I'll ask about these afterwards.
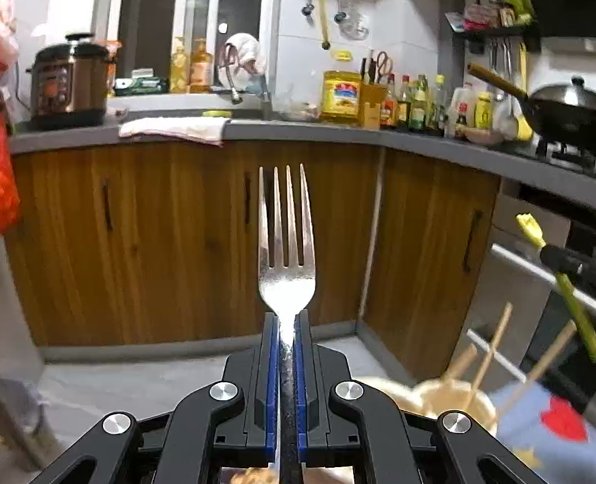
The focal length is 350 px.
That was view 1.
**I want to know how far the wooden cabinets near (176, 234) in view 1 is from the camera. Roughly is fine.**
About 95 cm.

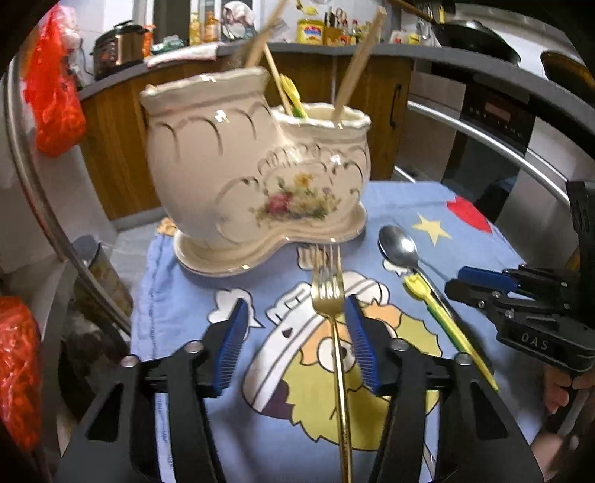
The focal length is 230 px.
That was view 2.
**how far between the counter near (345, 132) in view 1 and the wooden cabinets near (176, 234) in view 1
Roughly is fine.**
About 57 cm.

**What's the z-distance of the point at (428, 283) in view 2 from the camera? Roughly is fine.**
About 18 cm.

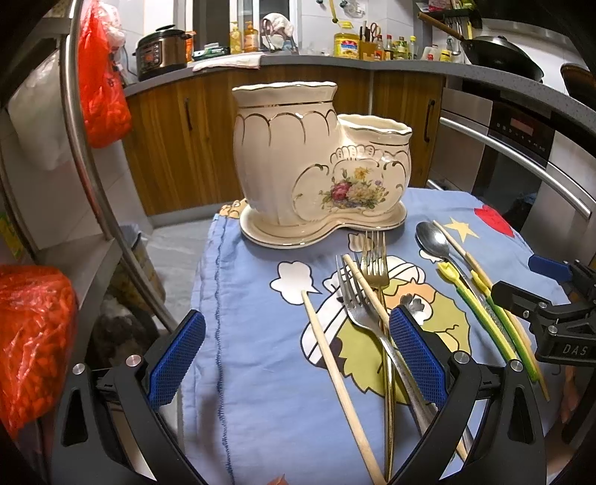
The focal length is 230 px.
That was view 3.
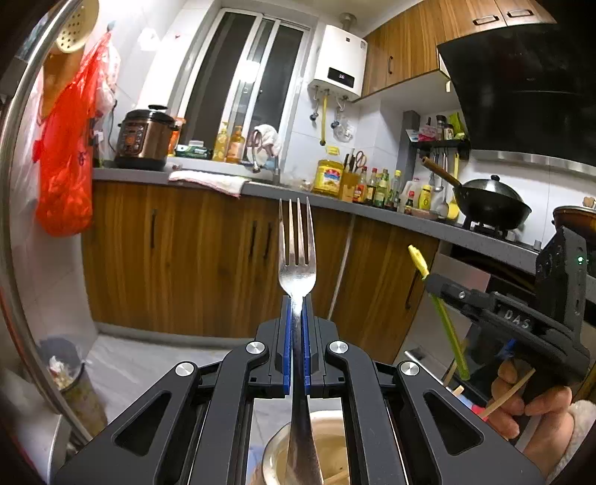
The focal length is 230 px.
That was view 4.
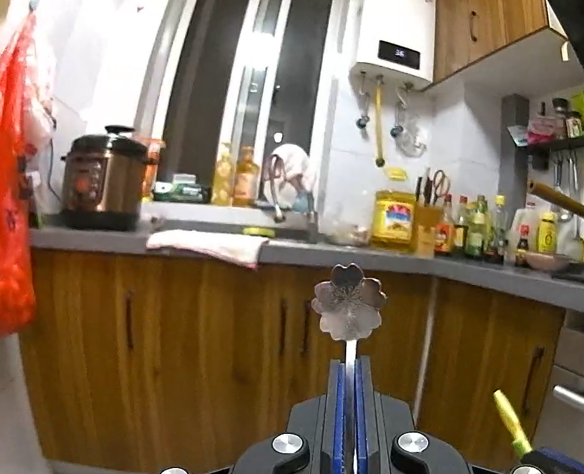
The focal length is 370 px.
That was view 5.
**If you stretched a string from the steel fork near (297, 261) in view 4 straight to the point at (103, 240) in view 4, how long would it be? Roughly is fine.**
About 94 cm.

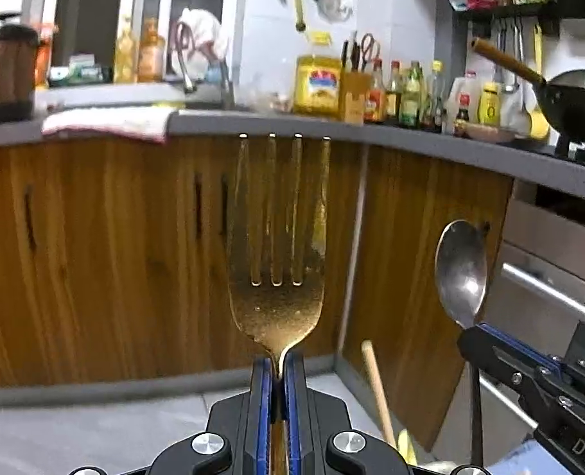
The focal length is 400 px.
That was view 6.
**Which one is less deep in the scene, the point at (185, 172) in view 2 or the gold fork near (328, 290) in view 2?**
The point at (185, 172) in view 2.

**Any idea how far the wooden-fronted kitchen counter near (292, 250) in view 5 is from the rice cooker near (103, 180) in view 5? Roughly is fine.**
About 57 cm.

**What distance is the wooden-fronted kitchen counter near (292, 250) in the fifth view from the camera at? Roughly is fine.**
About 91 cm.

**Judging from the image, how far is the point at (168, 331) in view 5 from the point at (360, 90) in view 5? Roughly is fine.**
About 124 cm.

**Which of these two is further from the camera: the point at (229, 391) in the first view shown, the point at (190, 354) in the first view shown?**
The point at (190, 354) in the first view shown.

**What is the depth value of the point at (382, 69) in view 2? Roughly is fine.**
About 55 cm.

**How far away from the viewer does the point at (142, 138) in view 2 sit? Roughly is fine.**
About 73 cm.

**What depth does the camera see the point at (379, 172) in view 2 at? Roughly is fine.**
About 76 cm.

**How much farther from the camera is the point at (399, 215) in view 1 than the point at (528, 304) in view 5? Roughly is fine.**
38 cm.

